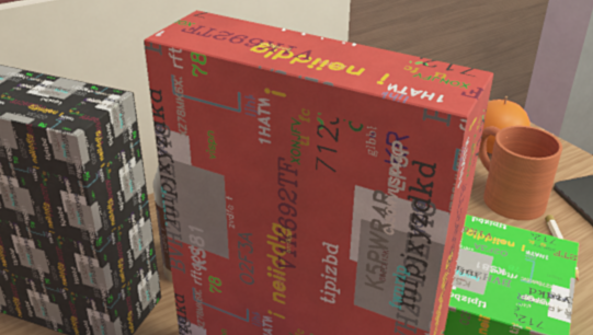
Operator: Range to point (69, 314)? In m, please. Answer in a sentence.
Robot: Looking through the camera, point (69, 314) is about 0.564 m away.
Operator: Which sits further from the lens, the mug seen at (520, 175) or point (65, 53)? Answer in a sentence.
Robot: From the camera's viewpoint, the farther of point (65, 53) and the mug seen at (520, 175) is point (65, 53).
Operator: i need the depth for the box seen at (314, 206)
In m, please. Answer in a sentence.
Robot: The box seen at (314, 206) has a depth from the camera of 0.378 m.
Operator: Camera distance of point (120, 328)? In m, please. Answer in a sentence.
Robot: Along the camera's viewing axis, point (120, 328) is 0.558 m out.
Operator: What's nearer the camera in this picture, point (515, 316) or point (147, 176)? Answer in a sentence.
Robot: For point (515, 316) versus point (147, 176), closer to the camera is point (515, 316).
Operator: Camera distance of point (151, 302)? In m, please. Answer in a sentence.
Robot: In this image, the depth of point (151, 302) is roughly 0.603 m.
